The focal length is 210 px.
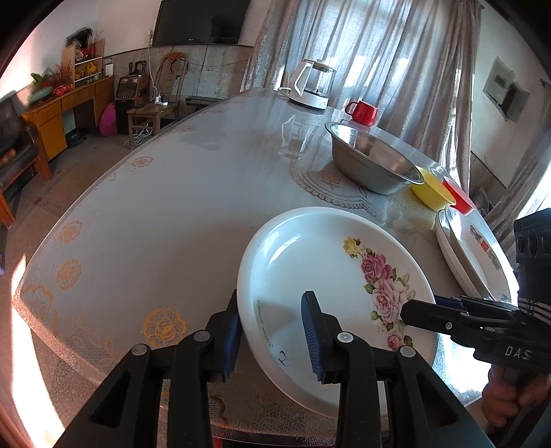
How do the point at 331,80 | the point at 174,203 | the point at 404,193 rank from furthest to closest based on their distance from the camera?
the point at 331,80 → the point at 404,193 → the point at 174,203

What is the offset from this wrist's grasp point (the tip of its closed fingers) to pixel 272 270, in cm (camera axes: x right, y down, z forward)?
(-0.1, -1.6, 0.6)

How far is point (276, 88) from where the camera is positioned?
1.529 m

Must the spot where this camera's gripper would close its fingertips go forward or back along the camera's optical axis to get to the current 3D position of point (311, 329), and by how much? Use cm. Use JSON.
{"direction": "back", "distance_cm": 4.3}

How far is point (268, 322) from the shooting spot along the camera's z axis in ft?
0.385

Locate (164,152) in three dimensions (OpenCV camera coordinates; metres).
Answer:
(-0.138, -0.111, 0.224)

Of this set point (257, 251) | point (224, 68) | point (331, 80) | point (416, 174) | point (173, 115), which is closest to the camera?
point (257, 251)

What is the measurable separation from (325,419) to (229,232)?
0.150 metres

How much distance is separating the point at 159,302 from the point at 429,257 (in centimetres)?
28.7

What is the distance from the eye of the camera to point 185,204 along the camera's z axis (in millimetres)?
174

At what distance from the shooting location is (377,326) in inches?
5.27

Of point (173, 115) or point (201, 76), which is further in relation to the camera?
point (173, 115)

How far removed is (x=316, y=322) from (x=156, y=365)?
7.0 centimetres

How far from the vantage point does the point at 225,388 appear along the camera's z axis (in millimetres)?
93

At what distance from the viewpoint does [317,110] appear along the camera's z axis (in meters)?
0.598

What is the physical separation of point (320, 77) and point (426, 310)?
70.0cm

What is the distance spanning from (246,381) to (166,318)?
59mm

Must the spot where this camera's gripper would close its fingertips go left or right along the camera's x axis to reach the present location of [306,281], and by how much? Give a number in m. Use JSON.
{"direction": "right", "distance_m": 0.022}

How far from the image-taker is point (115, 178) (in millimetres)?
175

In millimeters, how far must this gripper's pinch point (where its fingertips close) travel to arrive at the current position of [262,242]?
35

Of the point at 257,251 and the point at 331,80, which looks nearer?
the point at 257,251

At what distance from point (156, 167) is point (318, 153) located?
24.6 cm

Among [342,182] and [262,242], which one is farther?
[342,182]

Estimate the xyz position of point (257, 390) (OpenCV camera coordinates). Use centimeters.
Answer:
(-0.9, 8.2, 9.6)

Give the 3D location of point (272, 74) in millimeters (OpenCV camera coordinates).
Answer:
(-11, -1447, 1429)

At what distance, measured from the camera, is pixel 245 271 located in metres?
0.111

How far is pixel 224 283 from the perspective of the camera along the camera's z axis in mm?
136
